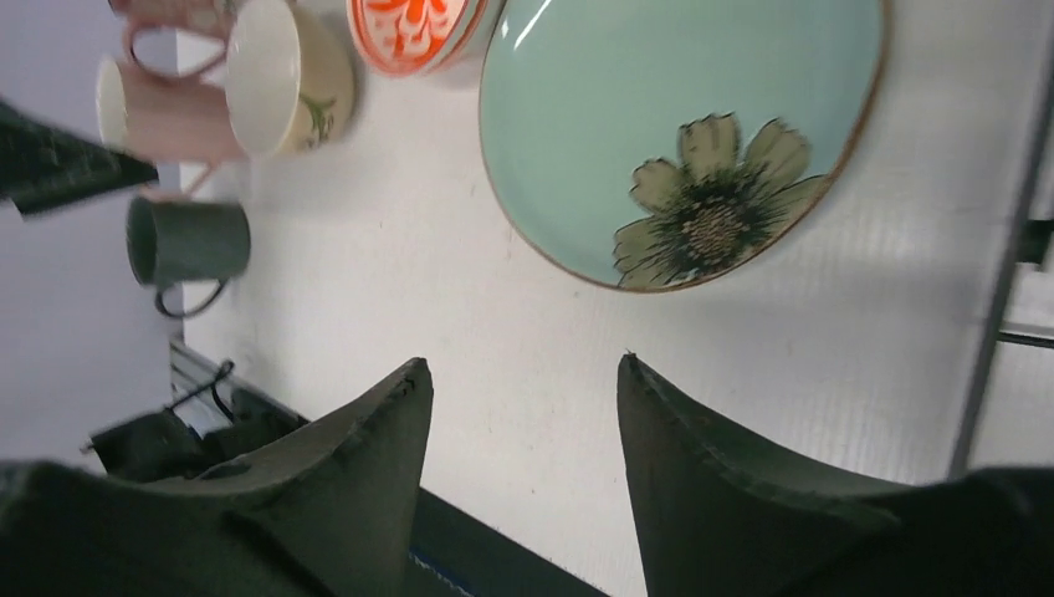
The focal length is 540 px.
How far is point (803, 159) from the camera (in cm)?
21.6
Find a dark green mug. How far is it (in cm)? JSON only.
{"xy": [188, 236], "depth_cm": 50.8}
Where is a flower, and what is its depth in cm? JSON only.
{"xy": [722, 202], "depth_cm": 24.3}
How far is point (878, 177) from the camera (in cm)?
21.3
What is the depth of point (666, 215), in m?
0.26
